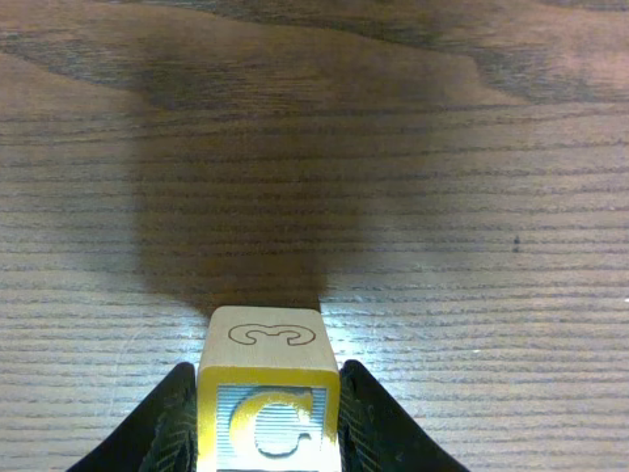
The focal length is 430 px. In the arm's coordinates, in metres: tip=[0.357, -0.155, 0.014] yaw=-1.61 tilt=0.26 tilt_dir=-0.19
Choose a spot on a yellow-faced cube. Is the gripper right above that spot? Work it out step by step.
Yellow-faced cube: pixel (267, 378)
Where the gripper would land: (257, 387)
Offset right in the image ≈ 0.002 m
Offset up in the image ≈ 0.008 m
Image right, in the arm's axes = (cos(yaw), sin(yaw)) = (cos(-1.61), sin(-1.61)) = (-0.039, -0.999)
Image up, in the arm's axes = (-sin(yaw), cos(yaw)) = (0.999, -0.039)
Move = offset right × image right + offset up × image up = 0.002 × (-0.039, -0.999) + 0.008 × (0.999, -0.039) = (0.008, -0.002) m
Goal = tip + move = (0.357, -0.155) + (0.008, -0.002) = (0.365, -0.157) m
Length of the move = √(0.008² + (-0.002)²) = 0.008 m
Lined up (within 0.02 m)? 0.008 < 0.02, so yes
